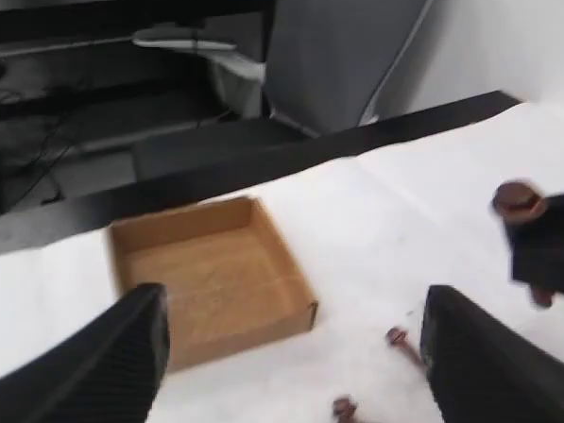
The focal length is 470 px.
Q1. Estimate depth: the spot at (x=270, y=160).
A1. 62.9 cm

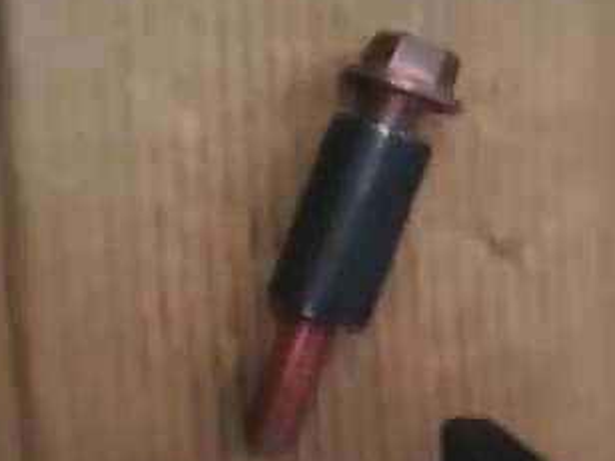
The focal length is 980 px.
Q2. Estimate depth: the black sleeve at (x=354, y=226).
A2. 15.9 cm

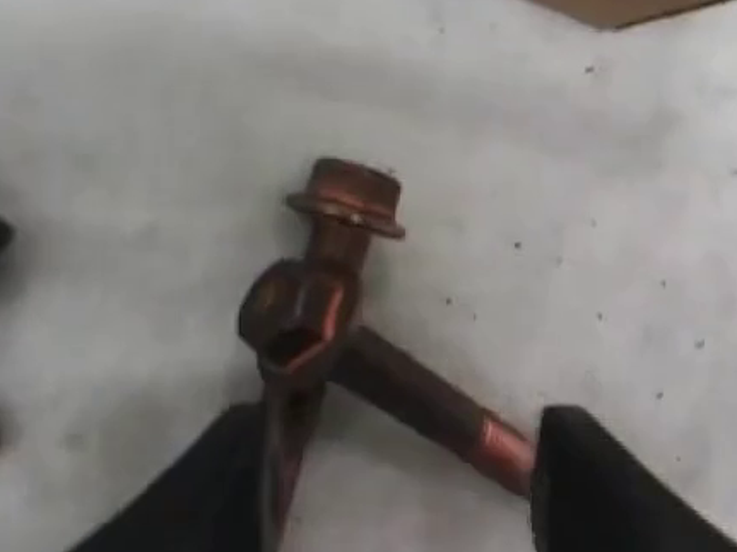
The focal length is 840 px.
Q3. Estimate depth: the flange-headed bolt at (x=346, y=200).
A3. 13.7 cm

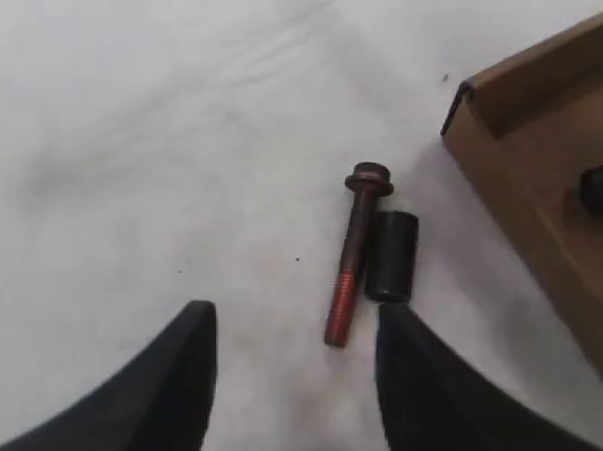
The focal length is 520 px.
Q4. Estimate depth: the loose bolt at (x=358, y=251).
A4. 20.4 cm

